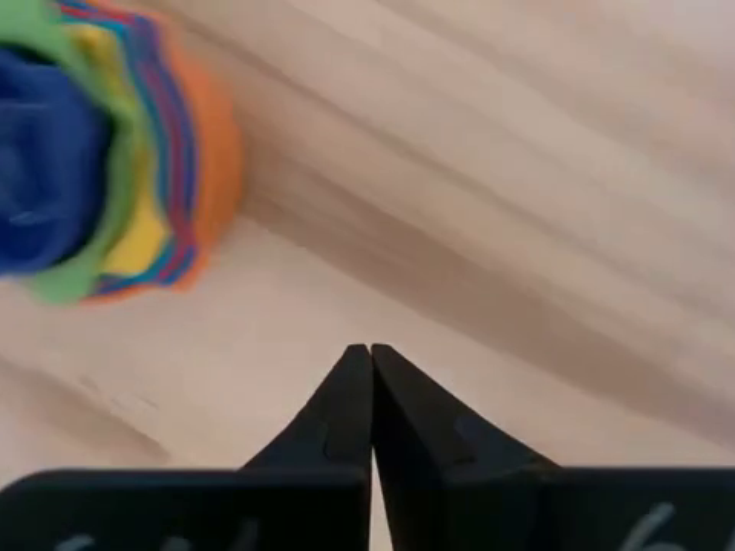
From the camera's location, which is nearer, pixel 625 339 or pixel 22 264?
pixel 22 264

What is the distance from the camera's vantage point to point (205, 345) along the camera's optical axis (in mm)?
201

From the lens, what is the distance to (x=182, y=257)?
13.7 centimetres

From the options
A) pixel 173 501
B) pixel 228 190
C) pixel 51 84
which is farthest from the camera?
pixel 228 190

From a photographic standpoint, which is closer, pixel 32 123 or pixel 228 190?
pixel 32 123

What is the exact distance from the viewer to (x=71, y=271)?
0.124 metres

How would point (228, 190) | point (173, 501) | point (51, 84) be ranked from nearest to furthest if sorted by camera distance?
point (173, 501) < point (51, 84) < point (228, 190)

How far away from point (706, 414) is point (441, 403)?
0.168 metres

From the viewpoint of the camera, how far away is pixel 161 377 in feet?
0.676

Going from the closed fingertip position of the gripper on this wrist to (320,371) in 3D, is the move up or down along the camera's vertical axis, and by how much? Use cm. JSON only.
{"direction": "down", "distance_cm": 2.0}

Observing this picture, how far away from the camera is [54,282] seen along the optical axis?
126 millimetres

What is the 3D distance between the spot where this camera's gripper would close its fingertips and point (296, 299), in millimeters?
90

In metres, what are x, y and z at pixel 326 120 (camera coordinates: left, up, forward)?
(0.015, 0.056, 0.179)

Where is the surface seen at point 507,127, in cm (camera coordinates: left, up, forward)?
(-4.8, 5.1, 17.6)

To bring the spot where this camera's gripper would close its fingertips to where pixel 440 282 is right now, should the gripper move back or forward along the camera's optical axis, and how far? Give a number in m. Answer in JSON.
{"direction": "forward", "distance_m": 0.080}

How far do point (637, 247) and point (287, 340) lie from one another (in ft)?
0.440

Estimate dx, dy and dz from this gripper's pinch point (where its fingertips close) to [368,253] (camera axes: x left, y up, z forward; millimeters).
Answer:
(2, 27, 79)

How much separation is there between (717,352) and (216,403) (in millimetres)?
194

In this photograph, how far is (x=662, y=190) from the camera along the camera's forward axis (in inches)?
7.00

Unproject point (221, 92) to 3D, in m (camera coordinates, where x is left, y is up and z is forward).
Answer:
(0.054, 0.067, 0.177)

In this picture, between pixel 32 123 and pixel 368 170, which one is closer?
pixel 32 123

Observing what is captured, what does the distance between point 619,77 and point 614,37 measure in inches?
0.50

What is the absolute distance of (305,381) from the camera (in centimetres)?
20.2

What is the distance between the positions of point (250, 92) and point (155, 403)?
136 mm

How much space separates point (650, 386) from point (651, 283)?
0.040 meters

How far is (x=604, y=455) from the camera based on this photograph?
20.1cm

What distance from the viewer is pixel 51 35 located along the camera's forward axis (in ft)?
0.364
